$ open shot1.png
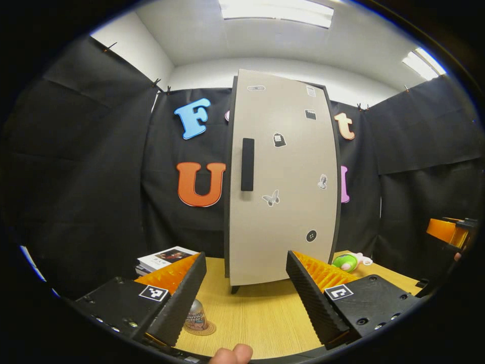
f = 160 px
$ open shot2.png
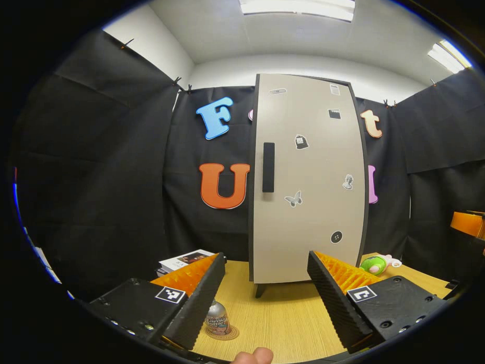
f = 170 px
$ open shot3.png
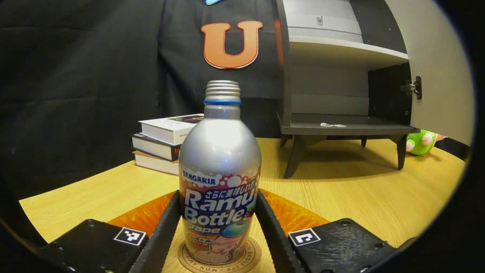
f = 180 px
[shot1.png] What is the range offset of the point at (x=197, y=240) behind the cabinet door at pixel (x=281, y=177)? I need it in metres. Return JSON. {"result_m": 0.439}
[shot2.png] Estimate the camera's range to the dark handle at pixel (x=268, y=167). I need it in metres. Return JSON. {"result_m": 0.446}
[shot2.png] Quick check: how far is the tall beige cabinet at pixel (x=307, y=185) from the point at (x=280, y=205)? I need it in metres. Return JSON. {"result_m": 0.100}
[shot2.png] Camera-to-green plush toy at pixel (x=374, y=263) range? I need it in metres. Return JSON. {"result_m": 0.419}
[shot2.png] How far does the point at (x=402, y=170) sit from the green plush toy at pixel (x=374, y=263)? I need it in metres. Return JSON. {"result_m": 0.845}
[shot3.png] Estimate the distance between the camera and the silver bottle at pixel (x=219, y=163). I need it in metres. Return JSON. {"result_m": 0.092}
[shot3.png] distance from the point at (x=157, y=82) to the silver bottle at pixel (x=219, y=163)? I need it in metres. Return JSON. {"result_m": 0.810}
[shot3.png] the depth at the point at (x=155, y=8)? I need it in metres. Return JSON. {"result_m": 0.593}
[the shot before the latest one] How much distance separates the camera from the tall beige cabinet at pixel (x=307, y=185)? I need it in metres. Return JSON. {"result_m": 0.437}
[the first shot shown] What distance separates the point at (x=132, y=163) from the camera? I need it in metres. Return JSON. {"result_m": 0.790}
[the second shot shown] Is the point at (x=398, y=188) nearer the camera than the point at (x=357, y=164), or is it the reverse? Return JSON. {"result": "point at (x=357, y=164)"}
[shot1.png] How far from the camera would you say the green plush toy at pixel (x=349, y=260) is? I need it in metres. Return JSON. {"result_m": 0.474}
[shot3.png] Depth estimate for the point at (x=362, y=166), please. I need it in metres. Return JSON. {"result_m": 0.396}
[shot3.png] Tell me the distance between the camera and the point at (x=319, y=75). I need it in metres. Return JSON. {"result_m": 0.494}
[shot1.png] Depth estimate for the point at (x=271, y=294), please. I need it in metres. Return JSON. {"result_m": 0.466}
